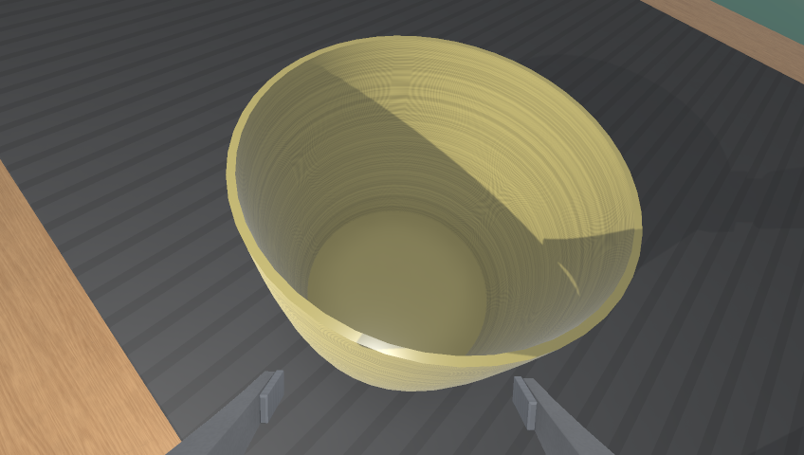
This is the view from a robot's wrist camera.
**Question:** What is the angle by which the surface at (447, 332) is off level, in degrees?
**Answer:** 0 deg

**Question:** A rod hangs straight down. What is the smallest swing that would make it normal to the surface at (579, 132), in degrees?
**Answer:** 90 deg

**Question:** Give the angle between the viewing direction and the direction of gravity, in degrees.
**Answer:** 32 deg

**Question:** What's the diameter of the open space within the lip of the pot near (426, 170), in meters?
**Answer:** 0.225 meters

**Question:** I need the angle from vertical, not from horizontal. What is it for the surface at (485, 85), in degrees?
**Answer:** 0 deg

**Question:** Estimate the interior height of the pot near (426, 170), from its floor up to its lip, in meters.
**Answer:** 0.202 meters

